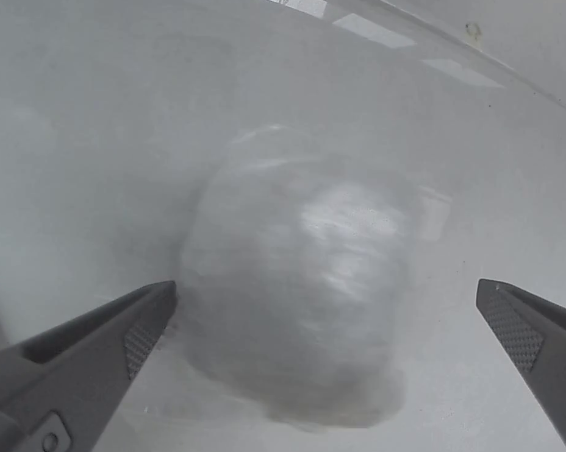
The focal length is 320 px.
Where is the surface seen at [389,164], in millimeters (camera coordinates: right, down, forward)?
(44, -24, 125)

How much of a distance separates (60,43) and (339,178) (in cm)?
11.6

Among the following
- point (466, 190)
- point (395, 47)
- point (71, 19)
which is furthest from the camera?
point (466, 190)

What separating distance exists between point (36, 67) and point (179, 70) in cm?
5.4

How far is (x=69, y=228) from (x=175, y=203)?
4.3 cm

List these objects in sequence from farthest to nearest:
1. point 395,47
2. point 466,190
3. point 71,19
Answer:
point 466,190 → point 395,47 → point 71,19

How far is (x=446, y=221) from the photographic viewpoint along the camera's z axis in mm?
141

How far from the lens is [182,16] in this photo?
90 mm

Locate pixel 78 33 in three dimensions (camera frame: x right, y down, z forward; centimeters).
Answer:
(-7.4, -6.1, 8.6)

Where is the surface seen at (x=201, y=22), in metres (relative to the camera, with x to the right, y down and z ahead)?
(-0.030, -0.067, 0.092)

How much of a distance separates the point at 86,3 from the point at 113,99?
0.119 ft

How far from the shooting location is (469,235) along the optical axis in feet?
0.48

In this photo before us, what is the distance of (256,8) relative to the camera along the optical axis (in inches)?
3.65

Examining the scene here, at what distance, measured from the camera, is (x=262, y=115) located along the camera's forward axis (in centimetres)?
10.9

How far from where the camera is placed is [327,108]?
11.2cm

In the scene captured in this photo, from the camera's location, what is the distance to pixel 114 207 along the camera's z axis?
0.11m

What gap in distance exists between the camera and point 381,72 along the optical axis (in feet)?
0.36

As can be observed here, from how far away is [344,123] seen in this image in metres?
0.12

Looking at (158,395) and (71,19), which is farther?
(158,395)

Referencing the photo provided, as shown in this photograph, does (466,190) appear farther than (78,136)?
Yes

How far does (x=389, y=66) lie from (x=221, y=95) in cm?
6.7

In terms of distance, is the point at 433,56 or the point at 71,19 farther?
the point at 433,56

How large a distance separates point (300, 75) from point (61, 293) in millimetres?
127
